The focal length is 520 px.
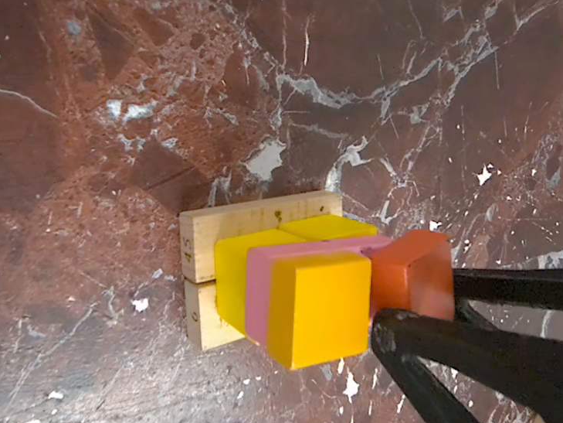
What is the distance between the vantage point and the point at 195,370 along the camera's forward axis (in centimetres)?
22.8

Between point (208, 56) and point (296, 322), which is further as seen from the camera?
point (208, 56)

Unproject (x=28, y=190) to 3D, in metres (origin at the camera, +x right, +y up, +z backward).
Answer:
(-0.090, 0.007, -0.179)

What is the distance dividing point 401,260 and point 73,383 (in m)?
0.129

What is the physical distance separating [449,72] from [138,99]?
0.598 feet

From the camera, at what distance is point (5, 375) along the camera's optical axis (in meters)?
0.185

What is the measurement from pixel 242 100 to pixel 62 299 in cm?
10.4

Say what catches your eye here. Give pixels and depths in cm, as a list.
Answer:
- pink brick (259,295): 17.4 cm
- tan plank (239,223): 21.3 cm

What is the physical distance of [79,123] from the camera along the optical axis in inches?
7.31

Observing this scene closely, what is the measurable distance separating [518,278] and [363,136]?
0.351ft

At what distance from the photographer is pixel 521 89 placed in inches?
13.14

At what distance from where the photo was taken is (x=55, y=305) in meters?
0.191

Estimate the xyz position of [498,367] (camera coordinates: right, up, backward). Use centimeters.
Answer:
(5.6, -3.7, -14.3)

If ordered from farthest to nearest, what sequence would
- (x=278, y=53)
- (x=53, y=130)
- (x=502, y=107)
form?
(x=502, y=107), (x=278, y=53), (x=53, y=130)

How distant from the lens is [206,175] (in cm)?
21.8

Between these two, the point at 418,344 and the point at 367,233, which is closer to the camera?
the point at 418,344

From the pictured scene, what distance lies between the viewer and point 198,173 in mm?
215

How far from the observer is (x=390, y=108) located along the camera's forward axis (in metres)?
0.272
